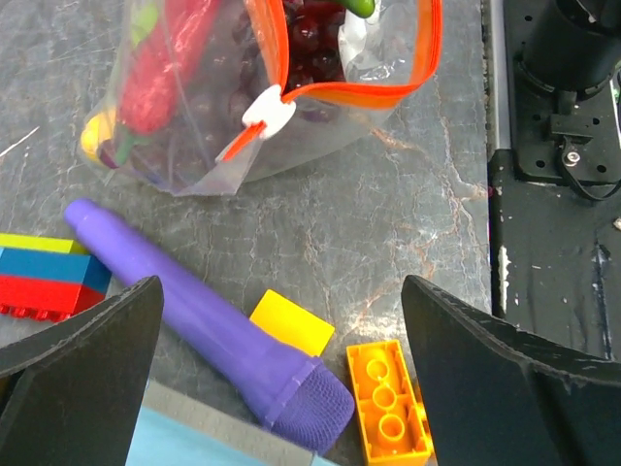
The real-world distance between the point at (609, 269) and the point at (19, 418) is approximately 32 centimeters.
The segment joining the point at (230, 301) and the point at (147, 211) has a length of 10 centimeters.
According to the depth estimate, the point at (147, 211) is 31 centimeters from the camera.
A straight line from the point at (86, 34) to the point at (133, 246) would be 25 centimeters long.
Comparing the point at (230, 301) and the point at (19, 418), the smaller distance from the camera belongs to the point at (19, 418).
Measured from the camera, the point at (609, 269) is 28 centimeters away.
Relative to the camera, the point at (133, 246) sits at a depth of 27 centimeters.
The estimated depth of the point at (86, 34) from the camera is 38 centimeters.
